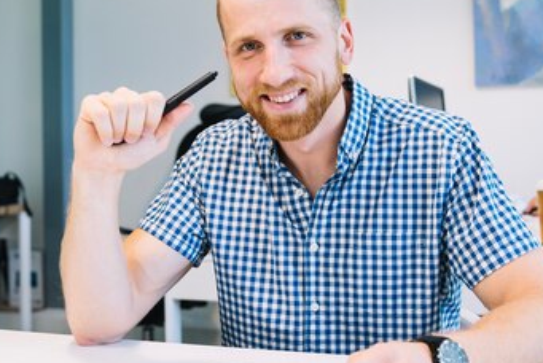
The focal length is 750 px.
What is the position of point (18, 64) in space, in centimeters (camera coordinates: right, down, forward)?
(-147, -69, 444)

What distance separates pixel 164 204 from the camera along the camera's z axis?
1409mm

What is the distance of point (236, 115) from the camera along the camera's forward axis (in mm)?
2871

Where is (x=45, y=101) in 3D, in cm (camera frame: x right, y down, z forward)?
(-126, -45, 425)

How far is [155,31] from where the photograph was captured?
409 centimetres

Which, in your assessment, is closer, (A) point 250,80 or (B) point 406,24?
(A) point 250,80

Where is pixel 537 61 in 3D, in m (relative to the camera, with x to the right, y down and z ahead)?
(1.23, -0.56, 3.37)

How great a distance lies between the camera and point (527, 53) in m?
3.39

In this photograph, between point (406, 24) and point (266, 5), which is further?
point (406, 24)

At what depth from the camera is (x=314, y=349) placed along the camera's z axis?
1300mm

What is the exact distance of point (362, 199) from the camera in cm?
128

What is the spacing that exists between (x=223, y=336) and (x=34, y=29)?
3.45 meters

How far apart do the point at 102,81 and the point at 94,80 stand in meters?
0.05

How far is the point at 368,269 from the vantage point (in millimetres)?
1266

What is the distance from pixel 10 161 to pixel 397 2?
245 cm

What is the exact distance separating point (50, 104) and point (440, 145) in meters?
3.35

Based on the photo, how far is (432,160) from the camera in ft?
4.11

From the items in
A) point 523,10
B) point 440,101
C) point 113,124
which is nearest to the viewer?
point 113,124

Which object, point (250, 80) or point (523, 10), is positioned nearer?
point (250, 80)

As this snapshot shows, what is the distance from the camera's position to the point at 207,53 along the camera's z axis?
3.98 metres

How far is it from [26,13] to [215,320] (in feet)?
6.88

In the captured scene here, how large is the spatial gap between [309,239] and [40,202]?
11.2ft

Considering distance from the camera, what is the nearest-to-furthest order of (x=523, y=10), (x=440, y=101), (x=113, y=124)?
1. (x=113, y=124)
2. (x=440, y=101)
3. (x=523, y=10)
